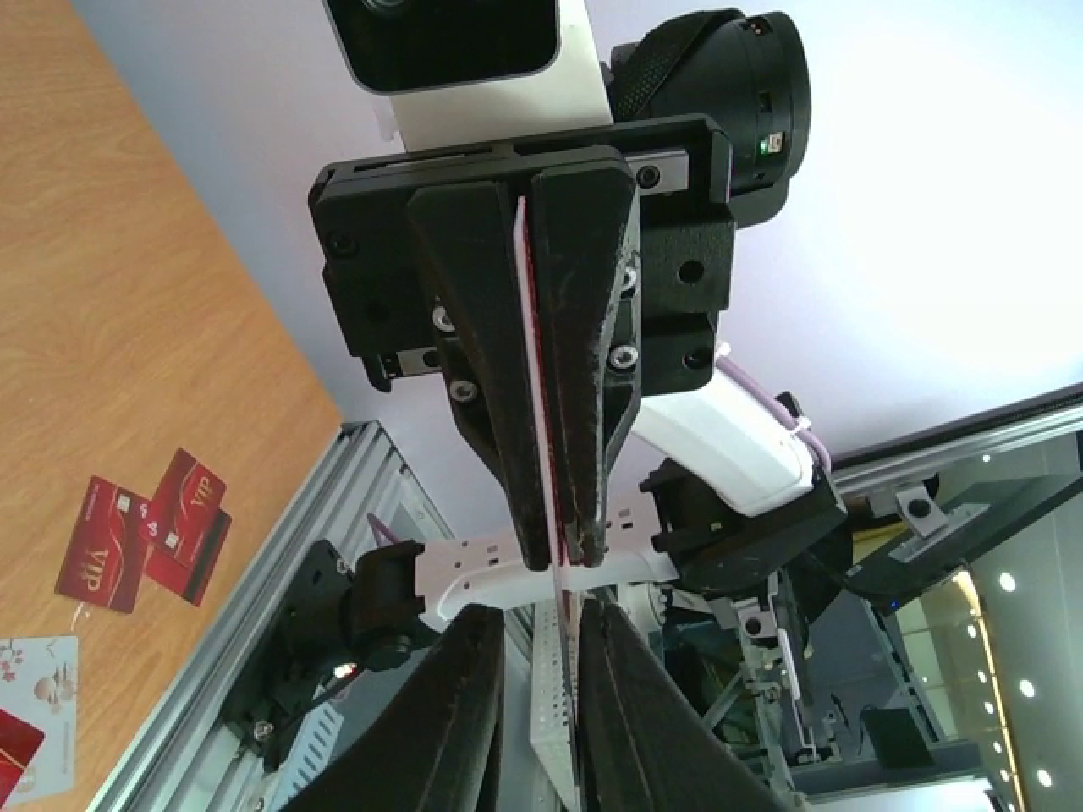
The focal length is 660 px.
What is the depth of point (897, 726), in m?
3.338
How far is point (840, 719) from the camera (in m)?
3.537
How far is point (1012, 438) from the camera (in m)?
0.748
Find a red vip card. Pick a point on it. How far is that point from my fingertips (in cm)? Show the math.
Where the fingertips would meet: pixel (540, 635), depth ≈ 9.5 cm
Red vip card: pixel (190, 491), depth ≈ 52.9 cm
Forward = object depth - fingertip depth = 52.9 - 9.5 = 43.4 cm
Right of the fingertips ≈ -27.8 cm
Down from the fingertips ≈ 3.9 cm
Distance = sqrt(forward^2 + right^2 + down^2) = sqrt(43.4^2 + (-27.8)^2 + 3.9^2) = 51.7 cm
